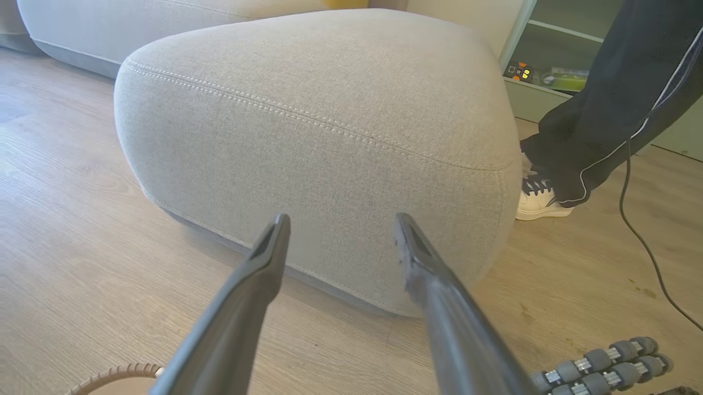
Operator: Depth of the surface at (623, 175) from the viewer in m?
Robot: 1.057 m from the camera.
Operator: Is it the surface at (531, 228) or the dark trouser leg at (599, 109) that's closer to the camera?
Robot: The dark trouser leg at (599, 109), it seems.
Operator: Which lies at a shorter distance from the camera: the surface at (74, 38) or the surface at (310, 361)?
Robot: The nearer one is the surface at (310, 361).
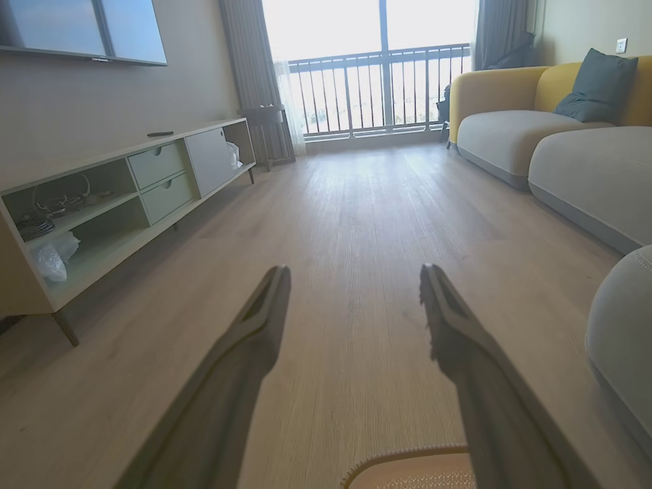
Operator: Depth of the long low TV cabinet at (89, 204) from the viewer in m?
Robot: 1.209 m from the camera.
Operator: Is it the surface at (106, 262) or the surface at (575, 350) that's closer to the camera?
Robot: The surface at (575, 350), it seems.
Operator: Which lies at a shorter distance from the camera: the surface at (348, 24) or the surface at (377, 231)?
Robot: The nearer one is the surface at (377, 231).
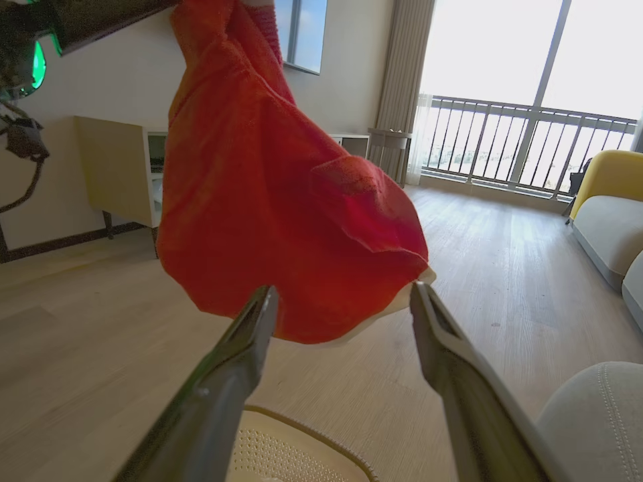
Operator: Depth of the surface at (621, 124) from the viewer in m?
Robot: 2.560 m from the camera.
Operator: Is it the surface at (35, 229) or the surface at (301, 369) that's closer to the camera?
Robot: The surface at (301, 369), it seems.
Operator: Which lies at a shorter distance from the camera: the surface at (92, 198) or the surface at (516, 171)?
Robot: The nearer one is the surface at (92, 198).
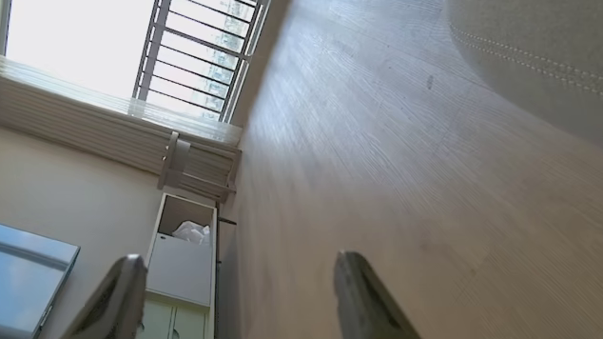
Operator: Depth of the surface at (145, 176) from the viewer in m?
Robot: 3.394 m from the camera.
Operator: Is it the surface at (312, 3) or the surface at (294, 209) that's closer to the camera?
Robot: The surface at (294, 209), it seems.
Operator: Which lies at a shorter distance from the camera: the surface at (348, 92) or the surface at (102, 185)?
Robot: The nearer one is the surface at (348, 92).
